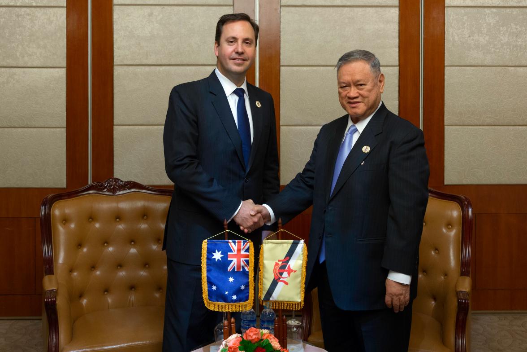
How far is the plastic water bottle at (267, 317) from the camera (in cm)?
199.7
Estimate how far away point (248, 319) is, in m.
2.043
